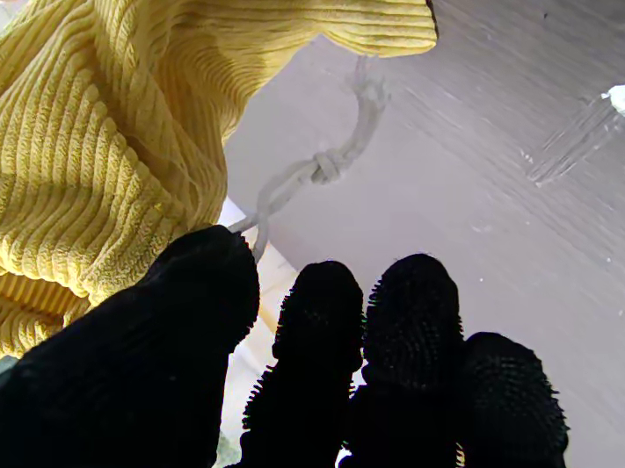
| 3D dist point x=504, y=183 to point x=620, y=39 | 3 in |
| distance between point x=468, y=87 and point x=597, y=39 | 2 in |
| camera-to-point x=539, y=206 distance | 9 in |
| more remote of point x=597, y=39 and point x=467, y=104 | point x=467, y=104 |
